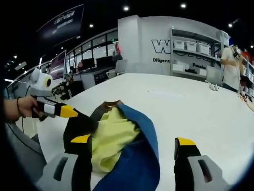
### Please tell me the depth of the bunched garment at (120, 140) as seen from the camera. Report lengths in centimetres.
Roughly 18 cm from the viewpoint.

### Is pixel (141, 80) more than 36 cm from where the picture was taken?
yes

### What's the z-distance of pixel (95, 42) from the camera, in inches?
It's 126 in away.

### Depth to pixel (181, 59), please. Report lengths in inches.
Pixel (181, 59) sits about 79 in away.

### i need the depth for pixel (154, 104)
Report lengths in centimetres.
Pixel (154, 104) sits about 37 cm away.

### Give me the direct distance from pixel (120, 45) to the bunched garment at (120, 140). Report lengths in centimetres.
Approximately 282 cm.

